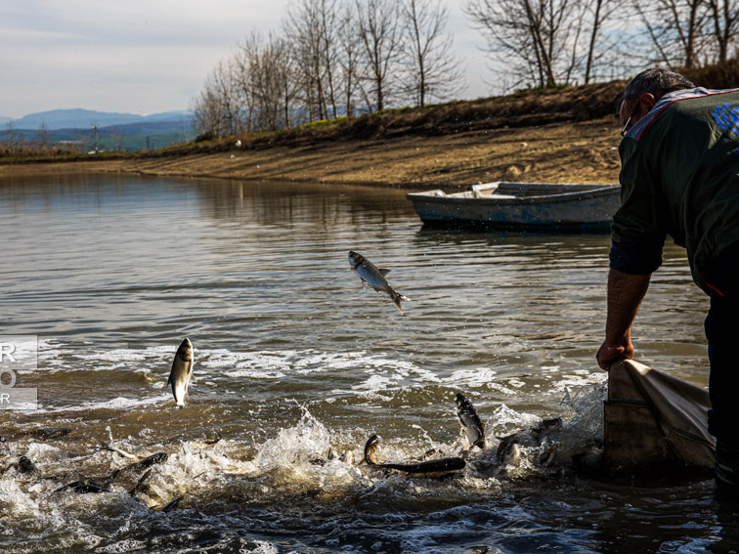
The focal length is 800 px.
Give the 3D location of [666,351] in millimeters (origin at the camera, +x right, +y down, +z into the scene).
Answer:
(2862, 719, 7939)

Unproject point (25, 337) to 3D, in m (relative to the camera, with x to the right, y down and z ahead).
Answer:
(-4.09, 0.72, 9.36)

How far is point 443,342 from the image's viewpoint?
8606mm

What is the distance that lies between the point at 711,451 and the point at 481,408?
2.14 meters

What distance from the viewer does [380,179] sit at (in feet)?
119

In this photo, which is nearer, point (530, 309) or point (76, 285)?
point (530, 309)

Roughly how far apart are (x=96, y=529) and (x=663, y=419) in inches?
130

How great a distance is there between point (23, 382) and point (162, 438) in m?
2.36

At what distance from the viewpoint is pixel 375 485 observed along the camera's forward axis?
499 centimetres

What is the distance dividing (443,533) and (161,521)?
5.28 feet

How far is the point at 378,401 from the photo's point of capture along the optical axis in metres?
6.81

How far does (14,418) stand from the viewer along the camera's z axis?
22.0 ft

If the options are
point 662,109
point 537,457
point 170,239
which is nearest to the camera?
point 662,109

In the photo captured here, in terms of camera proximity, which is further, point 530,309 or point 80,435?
point 530,309

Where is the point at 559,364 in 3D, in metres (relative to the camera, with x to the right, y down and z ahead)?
(1.78, 0.83, 7.65)

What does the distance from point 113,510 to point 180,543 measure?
67cm

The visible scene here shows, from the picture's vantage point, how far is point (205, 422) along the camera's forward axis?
21.3 ft

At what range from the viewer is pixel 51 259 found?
16052 millimetres

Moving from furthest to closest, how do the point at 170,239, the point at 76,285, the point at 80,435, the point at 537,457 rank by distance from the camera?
the point at 170,239 → the point at 76,285 → the point at 80,435 → the point at 537,457

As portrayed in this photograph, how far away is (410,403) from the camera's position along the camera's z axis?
22.2 ft

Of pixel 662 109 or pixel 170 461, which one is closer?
pixel 662 109

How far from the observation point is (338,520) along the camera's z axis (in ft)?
14.9

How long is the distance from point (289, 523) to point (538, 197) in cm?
1350
